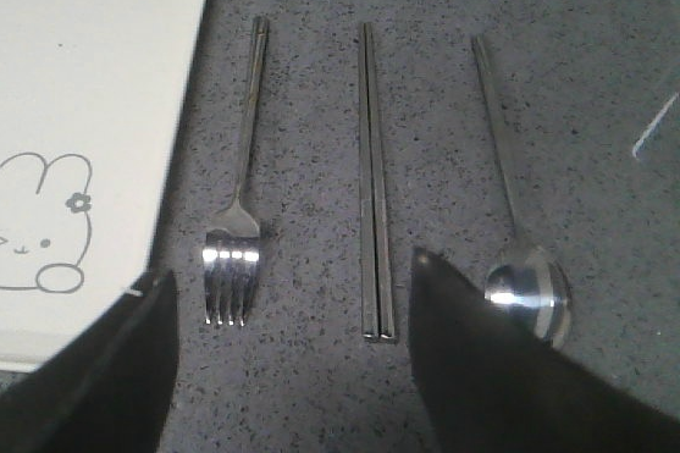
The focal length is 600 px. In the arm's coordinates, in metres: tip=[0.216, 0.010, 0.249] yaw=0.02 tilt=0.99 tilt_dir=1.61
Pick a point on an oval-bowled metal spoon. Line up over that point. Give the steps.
Oval-bowled metal spoon: at (526, 285)
Spot straight below the gripper: (312, 450)
Error right in the image ≈ 0.096 m
Error up in the image ≈ 0.065 m
Image right, in the arm's axes = (cos(yaw), sin(yaw)) = (cos(0.02), sin(0.02)) = (1.000, 0.020)
Image up, in the arm's axes = (-sin(yaw), cos(yaw)) = (-0.020, 1.000)
Move = error right × image right + error up × image up = 0.096 × (1.000, 0.020) + 0.065 × (-0.020, 1.000) = (0.095, 0.067) m
Target = tip + move = (0.216, 0.010) + (0.095, 0.067) = (0.311, 0.077) m
Length of the move = √(0.095² + 0.067²) = 0.116 m
Lined up to begin with (within 0.02 m)? 0.116 ≥ 0.02, so no
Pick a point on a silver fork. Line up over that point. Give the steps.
Silver fork: at (231, 252)
Spot straight below the gripper: (312, 450)
Error right in the image ≈ -0.034 m
Error up in the image ≈ 0.080 m
Image right, in the arm's axes = (cos(yaw), sin(yaw)) = (cos(0.02), sin(0.02)) = (1.000, 0.020)
Image up, in the arm's axes = (-sin(yaw), cos(yaw)) = (-0.020, 1.000)
Move = error right × image right + error up × image up = -0.034 × (1.000, 0.020) + 0.080 × (-0.020, 1.000) = (-0.036, 0.079) m
Target = tip + move = (0.216, 0.010) + (-0.036, 0.079) = (0.180, 0.089) m
Length of the move = √((-0.036)² + 0.079²) = 0.087 m
Lined up to begin with (within 0.02 m)? 0.087 ≥ 0.02, so no
